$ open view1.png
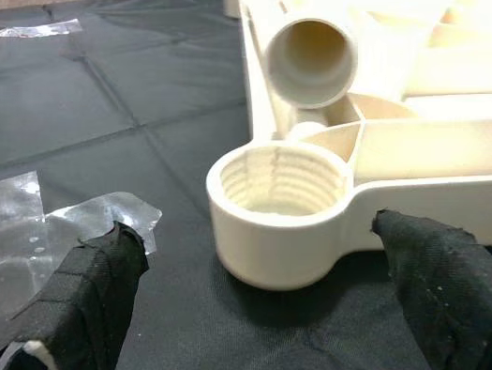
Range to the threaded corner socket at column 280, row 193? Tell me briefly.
7.3 in or so.
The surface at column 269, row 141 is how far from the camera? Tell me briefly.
6.9 in or so.
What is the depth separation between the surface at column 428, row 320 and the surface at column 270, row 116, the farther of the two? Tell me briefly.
About 4.9 in.
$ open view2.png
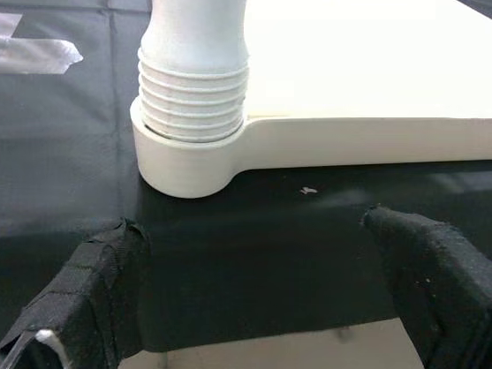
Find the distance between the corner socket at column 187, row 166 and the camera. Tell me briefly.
It's 6.7 in away.
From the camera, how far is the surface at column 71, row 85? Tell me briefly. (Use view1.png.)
Maybe 14.4 in.
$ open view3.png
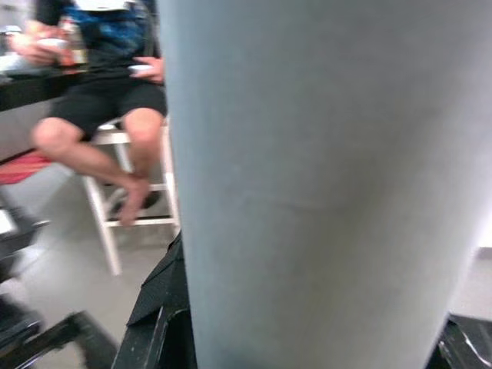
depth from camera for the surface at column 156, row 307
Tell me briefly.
Somewhere near 2.5 in.
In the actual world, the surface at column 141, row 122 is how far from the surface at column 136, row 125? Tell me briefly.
0.8 in
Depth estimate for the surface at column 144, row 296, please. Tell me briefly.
I'd estimate 2.8 in.
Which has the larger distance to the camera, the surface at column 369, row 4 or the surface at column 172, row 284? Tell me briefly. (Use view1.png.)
The surface at column 369, row 4, by depth.
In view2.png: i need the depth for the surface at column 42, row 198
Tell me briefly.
The surface at column 42, row 198 sits about 7.0 in away.
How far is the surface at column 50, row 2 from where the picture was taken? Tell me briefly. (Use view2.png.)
Roughly 13.5 in.
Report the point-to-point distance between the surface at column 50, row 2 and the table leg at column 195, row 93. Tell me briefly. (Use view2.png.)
roughly 11.5 in
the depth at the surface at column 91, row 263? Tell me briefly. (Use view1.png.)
That's 3.0 in.
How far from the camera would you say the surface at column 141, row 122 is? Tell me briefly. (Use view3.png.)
Roughly 40.5 in.
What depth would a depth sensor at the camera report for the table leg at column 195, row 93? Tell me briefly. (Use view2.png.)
I'd say 5.8 in.
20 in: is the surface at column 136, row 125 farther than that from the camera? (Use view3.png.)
yep
